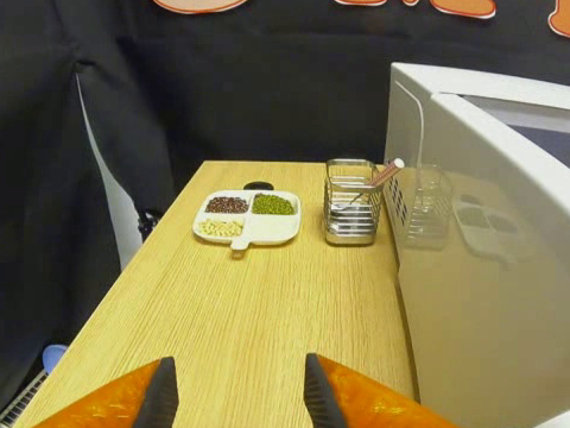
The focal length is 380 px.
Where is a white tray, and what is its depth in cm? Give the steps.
Location: (272, 230)
Opposite edges: (192, 221), (301, 221)
Size in the image = 301 - 192 = 109 px
Physical size ≈ 16.2 cm
Depth = focal length * physical size / size in the image = 380 * 16.2 / 109 = 56.5 cm
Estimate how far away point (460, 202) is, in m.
0.247
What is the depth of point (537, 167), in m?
0.149
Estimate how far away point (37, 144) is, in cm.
73.7
